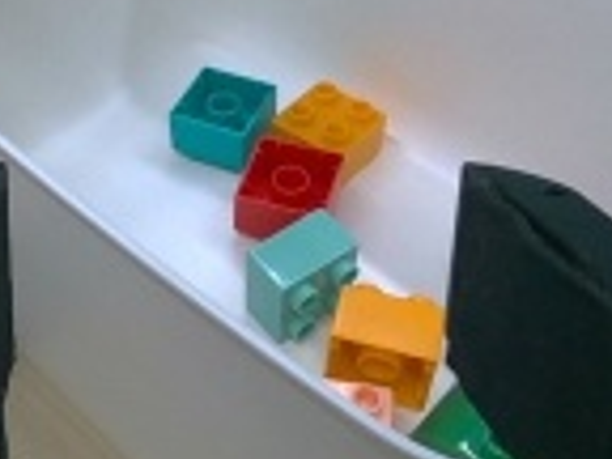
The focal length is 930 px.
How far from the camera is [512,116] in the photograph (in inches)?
13.03

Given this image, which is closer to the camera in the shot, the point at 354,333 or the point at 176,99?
the point at 354,333

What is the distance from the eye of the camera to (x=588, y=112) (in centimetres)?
30.8

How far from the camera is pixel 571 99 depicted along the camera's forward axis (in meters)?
0.309

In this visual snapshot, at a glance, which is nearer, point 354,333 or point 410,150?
point 354,333

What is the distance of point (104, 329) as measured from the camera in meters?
0.205

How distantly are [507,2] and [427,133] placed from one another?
6.9 cm

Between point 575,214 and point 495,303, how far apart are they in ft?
0.037

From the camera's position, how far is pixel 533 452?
8.8 cm

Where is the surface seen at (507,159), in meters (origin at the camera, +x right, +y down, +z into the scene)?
(0.070, -0.026, 0.342)

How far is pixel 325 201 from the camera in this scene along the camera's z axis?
0.325m

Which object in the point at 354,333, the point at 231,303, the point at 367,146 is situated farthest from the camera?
the point at 367,146

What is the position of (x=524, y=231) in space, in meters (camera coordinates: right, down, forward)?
(0.019, 0.000, 0.088)

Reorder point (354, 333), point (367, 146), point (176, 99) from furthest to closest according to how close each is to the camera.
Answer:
point (176, 99) > point (367, 146) > point (354, 333)

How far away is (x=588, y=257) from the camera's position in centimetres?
8.2

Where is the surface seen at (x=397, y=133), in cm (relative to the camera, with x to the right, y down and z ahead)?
(3.4, -3.8, 36.7)

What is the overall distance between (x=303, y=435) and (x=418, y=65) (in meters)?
0.217

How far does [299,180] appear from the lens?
1.084 ft

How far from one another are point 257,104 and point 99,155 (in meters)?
0.066

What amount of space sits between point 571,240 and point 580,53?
0.227 m

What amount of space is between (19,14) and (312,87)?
12.2 centimetres

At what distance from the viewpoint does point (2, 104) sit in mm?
340
